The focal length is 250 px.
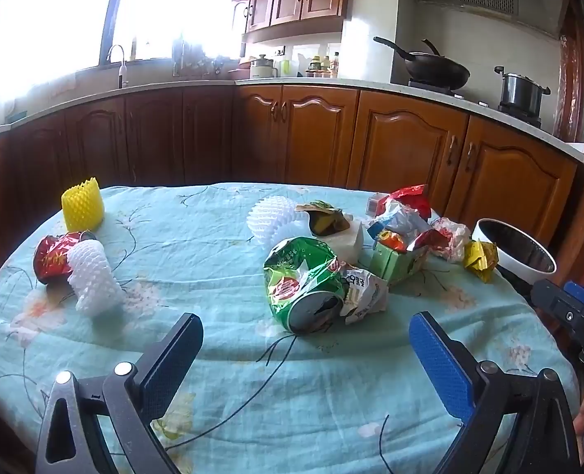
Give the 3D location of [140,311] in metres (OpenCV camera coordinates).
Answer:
(-0.170, 0.082, 0.239)

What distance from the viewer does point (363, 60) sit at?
1107 millimetres

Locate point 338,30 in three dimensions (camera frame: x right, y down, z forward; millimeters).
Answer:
(286, -1378, 1264)

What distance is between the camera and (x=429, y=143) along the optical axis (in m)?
0.791

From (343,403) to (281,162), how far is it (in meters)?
1.328

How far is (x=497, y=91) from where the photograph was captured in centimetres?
81.1

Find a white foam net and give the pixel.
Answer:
[94,277]

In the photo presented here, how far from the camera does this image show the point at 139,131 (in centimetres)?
103.4

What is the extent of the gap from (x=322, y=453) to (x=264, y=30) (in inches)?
95.64

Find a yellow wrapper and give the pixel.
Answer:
(482, 259)

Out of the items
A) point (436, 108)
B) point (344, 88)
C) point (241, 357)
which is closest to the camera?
point (241, 357)

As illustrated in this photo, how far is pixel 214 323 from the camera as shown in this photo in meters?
0.244

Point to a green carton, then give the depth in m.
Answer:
(398,263), 0.276 m

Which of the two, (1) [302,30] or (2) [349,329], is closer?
(2) [349,329]

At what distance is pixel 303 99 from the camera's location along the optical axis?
113.4 cm

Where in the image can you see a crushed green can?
(303, 286)

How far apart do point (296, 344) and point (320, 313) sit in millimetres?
39

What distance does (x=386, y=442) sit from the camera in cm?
14.4

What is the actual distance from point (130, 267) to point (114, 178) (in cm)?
106.8

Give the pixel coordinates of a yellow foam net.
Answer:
(84,203)

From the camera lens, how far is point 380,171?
0.980m

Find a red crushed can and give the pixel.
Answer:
(53,259)

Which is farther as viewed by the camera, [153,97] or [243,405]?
[153,97]
